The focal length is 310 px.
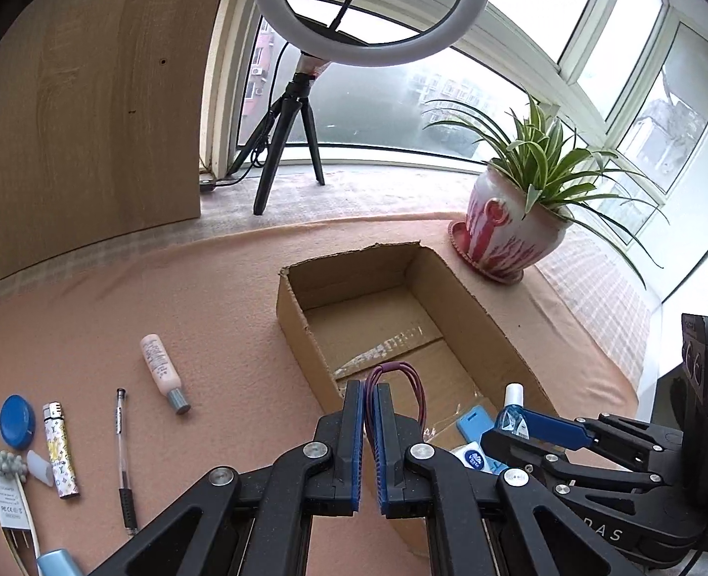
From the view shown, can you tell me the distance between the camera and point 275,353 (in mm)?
262

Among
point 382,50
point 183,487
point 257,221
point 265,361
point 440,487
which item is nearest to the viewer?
point 440,487

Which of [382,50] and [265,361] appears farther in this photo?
[382,50]

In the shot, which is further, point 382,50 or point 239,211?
point 239,211

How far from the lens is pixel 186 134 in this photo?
28.3 centimetres

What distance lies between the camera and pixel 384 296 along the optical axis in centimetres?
34.1

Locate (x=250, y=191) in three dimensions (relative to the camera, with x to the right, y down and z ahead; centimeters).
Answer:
(-15.8, -14.8, 42.9)

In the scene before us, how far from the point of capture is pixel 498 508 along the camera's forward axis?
0.182ft

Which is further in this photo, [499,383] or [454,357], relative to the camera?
[454,357]

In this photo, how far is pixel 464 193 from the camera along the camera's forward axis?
0.66 m

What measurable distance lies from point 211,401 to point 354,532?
15.3 centimetres

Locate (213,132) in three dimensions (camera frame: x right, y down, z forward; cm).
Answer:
(-21.3, -23.8, 38.3)

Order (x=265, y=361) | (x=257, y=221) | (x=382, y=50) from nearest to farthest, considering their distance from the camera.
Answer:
(x=265, y=361) < (x=382, y=50) < (x=257, y=221)

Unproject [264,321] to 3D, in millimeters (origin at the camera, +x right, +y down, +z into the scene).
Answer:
(-86, 32, 282)

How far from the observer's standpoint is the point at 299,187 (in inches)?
18.52

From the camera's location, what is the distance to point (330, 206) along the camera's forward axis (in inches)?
17.86

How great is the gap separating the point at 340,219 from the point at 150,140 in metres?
0.28

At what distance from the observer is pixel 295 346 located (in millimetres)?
253

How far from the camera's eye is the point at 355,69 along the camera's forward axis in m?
0.46

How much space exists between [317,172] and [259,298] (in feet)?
0.86

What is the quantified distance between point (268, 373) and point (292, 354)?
3.0 cm

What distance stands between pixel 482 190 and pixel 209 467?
44.5 centimetres

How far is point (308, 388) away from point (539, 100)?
1015mm
